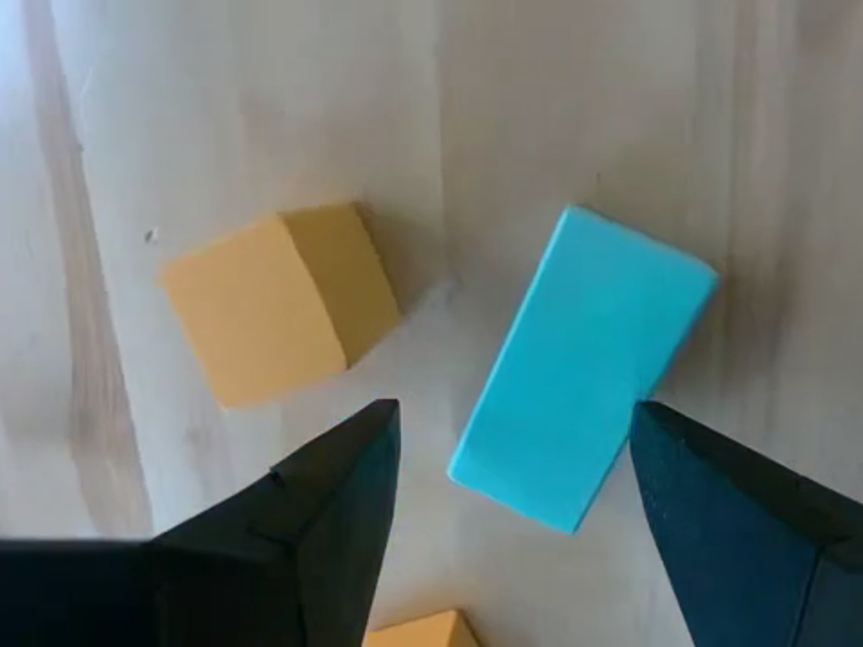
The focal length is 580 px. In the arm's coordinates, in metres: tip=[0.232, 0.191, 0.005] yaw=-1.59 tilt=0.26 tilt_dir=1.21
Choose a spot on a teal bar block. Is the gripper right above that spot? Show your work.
Teal bar block: pixel (578, 389)
Spot straight below the gripper: (527, 429)
Error right in the image ≈ 0.009 m
Error up in the image ≈ 0.009 m
Image right, in the arm's axes = (cos(yaw), sin(yaw)) = (cos(-1.59), sin(-1.59)) = (-0.019, -1.000)
Image up, in the arm's axes = (-sin(yaw), cos(yaw)) = (1.000, -0.019)
Move = error right * image right + error up * image up = 0.009 * (-0.019, -1.000) + 0.009 * (1.000, -0.019) = (0.009, -0.009) m
Target = tip + move = (0.232, 0.191) + (0.009, -0.009) = (0.241, 0.182) m
Length of the move = sqrt(0.009^2 + (-0.009)^2) = 0.013 m
Lined up (within 0.02 m)? 0.013 < 0.02, so yes
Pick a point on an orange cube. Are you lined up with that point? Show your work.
Orange cube: pixel (283, 301)
Spot straight below the gripper: (527, 429)
Error right in the image ≈ -0.041 m
Error up in the image ≈ 0.025 m
Image right, in the arm's axes = (cos(yaw), sin(yaw)) = (cos(-1.59), sin(-1.59)) = (-0.019, -1.000)
Image up, in the arm's axes = (-sin(yaw), cos(yaw)) = (1.000, -0.019)
Move = error right * image right + error up * image up = -0.041 * (-0.019, -1.000) + 0.025 * (1.000, -0.019) = (0.026, 0.041) m
Target = tip + move = (0.232, 0.191) + (0.026, 0.041) = (0.258, 0.232) m
Length of the move = sqrt(0.026^2 + 0.041^2) = 0.049 m
Lined up (within 0.02 m)? 0.049 >= 0.02, so no
